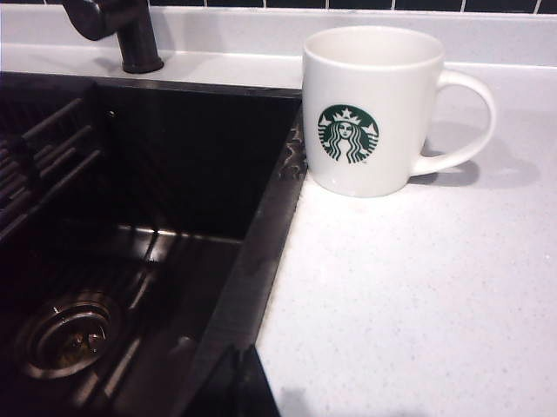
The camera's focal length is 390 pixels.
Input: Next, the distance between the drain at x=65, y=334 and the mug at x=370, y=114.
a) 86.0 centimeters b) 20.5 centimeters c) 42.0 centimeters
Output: c
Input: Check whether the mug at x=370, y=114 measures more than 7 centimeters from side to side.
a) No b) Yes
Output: b
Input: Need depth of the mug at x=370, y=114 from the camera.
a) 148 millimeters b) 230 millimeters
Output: b
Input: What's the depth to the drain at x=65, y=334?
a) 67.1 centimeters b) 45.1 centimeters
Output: b
